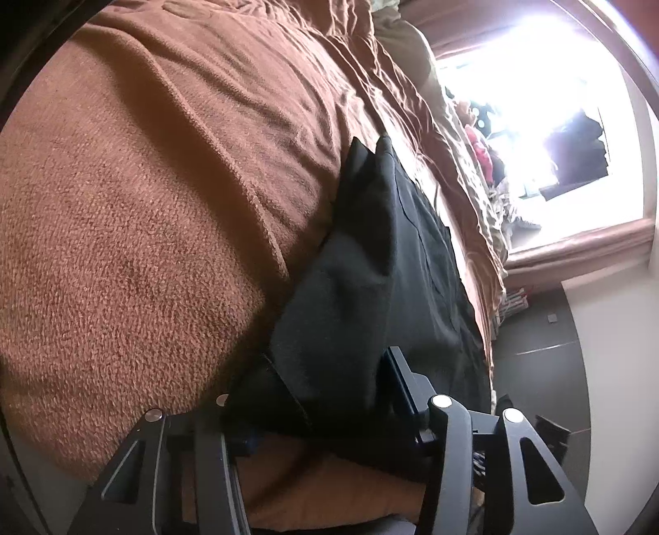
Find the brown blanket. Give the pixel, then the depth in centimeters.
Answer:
(144, 206), 8.0 centimeters

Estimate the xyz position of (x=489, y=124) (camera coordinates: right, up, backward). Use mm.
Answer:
(1351, 1366, -1510)

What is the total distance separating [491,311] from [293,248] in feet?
3.557

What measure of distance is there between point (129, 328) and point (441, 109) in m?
1.226

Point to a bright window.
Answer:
[535, 103]

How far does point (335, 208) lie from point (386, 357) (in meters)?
0.121

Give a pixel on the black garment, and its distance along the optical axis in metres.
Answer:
[370, 264], 0.133 metres

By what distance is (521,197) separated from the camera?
1848mm

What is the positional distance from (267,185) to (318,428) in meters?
0.130

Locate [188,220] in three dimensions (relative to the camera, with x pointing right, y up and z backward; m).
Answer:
(-0.062, 0.028, -0.096)

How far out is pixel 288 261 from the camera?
0.142 meters

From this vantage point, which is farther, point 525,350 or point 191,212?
point 525,350

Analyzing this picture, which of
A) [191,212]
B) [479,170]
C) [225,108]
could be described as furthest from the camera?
[479,170]

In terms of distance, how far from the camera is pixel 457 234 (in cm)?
76.1

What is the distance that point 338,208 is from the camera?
7.12 inches

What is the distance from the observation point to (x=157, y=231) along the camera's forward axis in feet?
0.277

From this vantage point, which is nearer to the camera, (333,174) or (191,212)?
(191,212)

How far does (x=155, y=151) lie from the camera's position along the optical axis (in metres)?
0.085

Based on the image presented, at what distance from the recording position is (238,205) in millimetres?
116

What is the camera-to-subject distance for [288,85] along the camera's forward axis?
0.184 m
